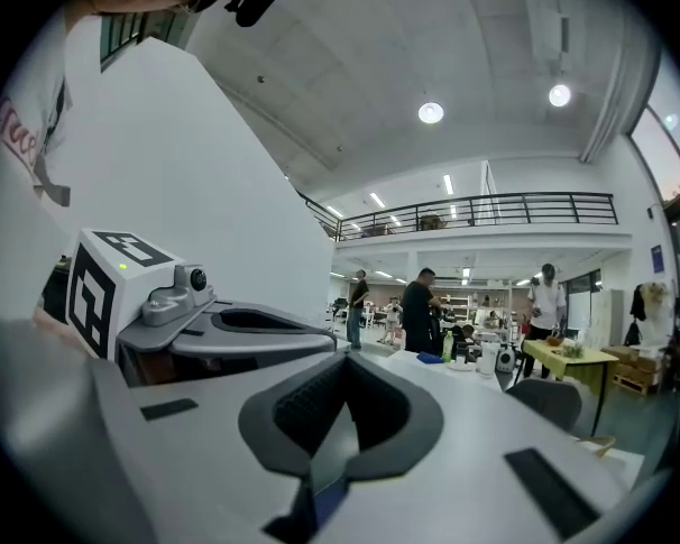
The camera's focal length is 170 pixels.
Q: If you stretched a string from the point at (306, 279) straight to the point at (374, 186), how long would it be in cm? Leave out the unit.
A: 517
Q: For this image, is the point at (202, 204) less than 70 centimeters away from the camera? (yes/no)
A: no
Q: Is the point at (306, 279) set back farther from the camera than the point at (238, 252)? (yes/no)
A: yes
